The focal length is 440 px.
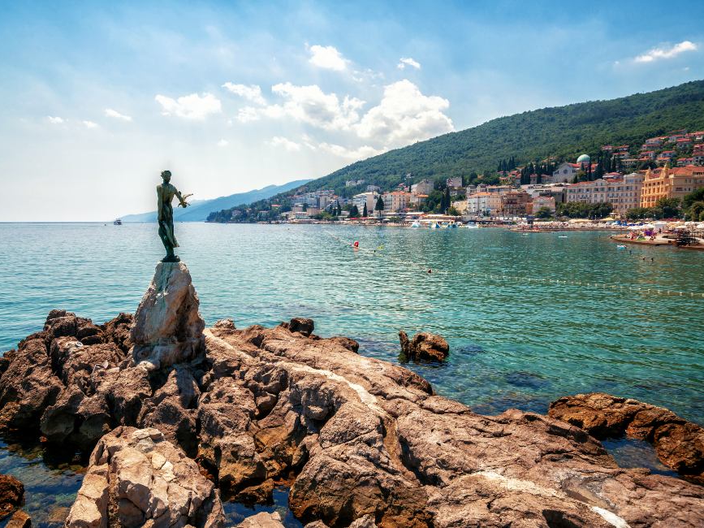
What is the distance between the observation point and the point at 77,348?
13398 mm

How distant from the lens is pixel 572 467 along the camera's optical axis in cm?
821

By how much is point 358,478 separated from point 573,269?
4055 centimetres

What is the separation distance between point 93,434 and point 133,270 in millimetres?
36213

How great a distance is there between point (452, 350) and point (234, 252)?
5425cm

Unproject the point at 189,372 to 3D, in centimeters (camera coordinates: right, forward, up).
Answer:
(-451, 1226, -301)

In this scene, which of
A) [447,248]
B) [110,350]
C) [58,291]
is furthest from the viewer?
[447,248]

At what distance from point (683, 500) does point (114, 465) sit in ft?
31.4

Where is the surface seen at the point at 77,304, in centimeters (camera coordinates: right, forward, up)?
(-1656, 2661, -243)

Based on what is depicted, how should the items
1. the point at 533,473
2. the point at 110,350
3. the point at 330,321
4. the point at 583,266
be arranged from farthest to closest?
the point at 583,266
the point at 330,321
the point at 110,350
the point at 533,473

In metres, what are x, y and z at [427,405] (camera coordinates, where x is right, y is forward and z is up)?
(1.74, 10.24, -3.27)

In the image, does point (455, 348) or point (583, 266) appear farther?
point (583, 266)

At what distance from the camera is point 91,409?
10576mm

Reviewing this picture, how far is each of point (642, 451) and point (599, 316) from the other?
1456 centimetres

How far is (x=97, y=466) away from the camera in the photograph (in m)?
7.87

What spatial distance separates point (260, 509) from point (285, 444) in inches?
63.6

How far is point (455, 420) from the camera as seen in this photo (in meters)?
9.48

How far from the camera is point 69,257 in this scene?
57.1 meters

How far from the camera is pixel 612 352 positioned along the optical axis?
1749 cm

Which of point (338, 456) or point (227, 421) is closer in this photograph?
point (338, 456)

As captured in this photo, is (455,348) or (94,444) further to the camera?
(455,348)

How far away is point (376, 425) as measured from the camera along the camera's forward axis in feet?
28.9

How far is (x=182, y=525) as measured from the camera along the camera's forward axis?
671cm
